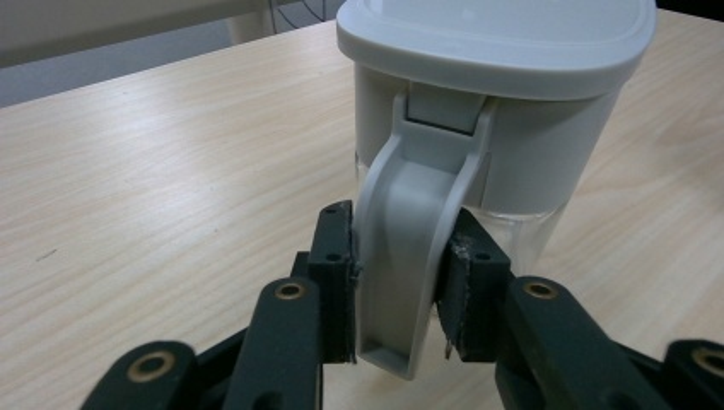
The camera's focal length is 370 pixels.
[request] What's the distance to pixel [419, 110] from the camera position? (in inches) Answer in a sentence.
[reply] Measured from the camera, pixel [419, 110] is 2.9 inches away.
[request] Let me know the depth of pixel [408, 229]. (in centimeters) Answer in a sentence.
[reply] The distance from the camera to pixel [408, 229] is 7.5 centimeters.
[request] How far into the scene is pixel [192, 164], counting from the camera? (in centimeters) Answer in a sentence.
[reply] In camera coordinates, pixel [192, 164] has a depth of 23.3 centimeters.
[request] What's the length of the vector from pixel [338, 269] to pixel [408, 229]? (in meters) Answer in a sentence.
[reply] Taking depth into account, pixel [338, 269] and pixel [408, 229] are 0.016 meters apart.
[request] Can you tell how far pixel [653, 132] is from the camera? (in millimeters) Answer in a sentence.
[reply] From the lens, pixel [653, 132] is about 261 millimeters away.
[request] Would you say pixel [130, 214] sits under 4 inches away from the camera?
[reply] No
